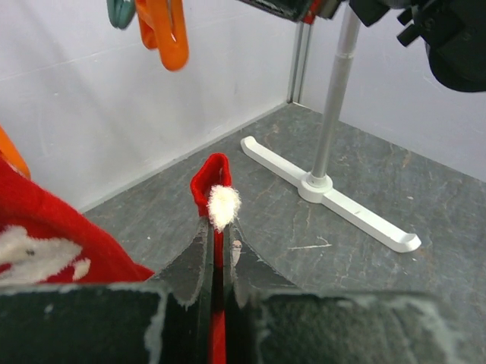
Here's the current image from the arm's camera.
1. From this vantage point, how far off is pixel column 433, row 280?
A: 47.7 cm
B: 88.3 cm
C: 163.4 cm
A
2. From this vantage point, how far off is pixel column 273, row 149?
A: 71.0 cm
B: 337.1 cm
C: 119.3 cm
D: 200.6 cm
A
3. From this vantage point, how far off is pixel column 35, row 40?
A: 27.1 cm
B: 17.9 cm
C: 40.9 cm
C
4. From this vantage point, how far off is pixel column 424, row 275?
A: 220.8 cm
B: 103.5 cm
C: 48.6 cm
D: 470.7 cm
C
